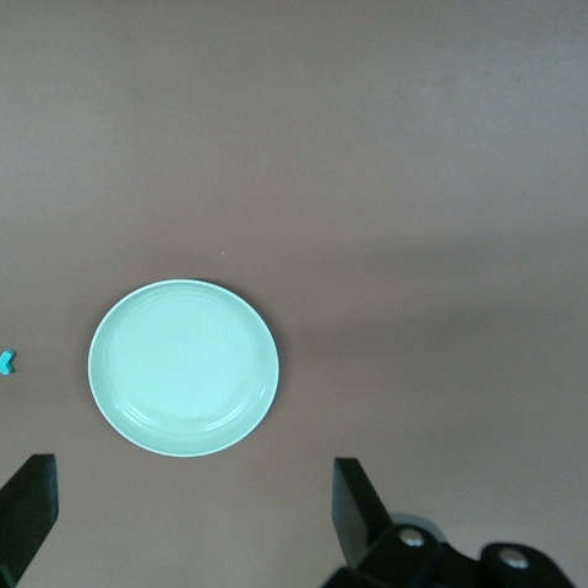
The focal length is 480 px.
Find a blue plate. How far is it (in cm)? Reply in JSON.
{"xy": [183, 354], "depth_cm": 51.4}
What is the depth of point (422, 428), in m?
0.539
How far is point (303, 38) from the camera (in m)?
0.444
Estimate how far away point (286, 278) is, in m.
0.498
